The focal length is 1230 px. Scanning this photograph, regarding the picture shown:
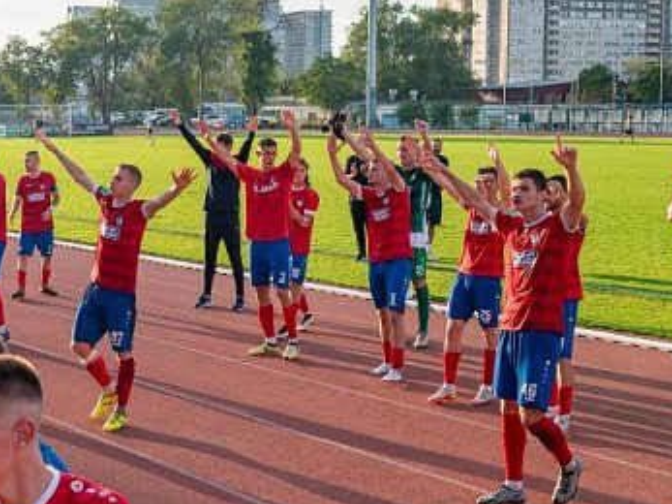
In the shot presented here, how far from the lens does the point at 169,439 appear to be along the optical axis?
33.7 feet

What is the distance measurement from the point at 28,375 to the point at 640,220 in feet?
82.9

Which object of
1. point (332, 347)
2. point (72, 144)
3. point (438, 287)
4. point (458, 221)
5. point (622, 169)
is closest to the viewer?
point (332, 347)

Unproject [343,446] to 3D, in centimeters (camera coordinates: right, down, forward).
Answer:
(6, 161, 1017)

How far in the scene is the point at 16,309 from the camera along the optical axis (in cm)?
1698

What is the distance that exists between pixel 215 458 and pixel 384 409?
2.24 m

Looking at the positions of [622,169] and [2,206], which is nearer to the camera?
[2,206]

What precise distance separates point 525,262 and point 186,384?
4933mm

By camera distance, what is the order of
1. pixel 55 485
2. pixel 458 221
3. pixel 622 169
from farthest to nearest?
pixel 622 169 → pixel 458 221 → pixel 55 485

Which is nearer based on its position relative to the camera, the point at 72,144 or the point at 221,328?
the point at 221,328

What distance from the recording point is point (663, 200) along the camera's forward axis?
104 feet

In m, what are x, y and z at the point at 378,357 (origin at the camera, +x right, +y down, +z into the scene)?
(0.48, 1.19, 13.96)

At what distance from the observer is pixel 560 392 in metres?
10.8

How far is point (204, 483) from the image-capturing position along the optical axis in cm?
902

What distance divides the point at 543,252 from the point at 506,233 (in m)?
0.39

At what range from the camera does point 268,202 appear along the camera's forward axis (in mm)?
14159

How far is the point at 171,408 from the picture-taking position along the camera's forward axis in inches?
449

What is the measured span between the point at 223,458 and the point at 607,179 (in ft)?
100

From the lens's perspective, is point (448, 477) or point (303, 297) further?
point (303, 297)

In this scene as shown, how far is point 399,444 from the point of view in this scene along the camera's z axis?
1028 centimetres

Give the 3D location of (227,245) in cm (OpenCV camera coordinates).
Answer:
(-154, -10, 1743)

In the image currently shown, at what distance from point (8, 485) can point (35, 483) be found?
0.24ft

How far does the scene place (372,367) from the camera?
1338 centimetres
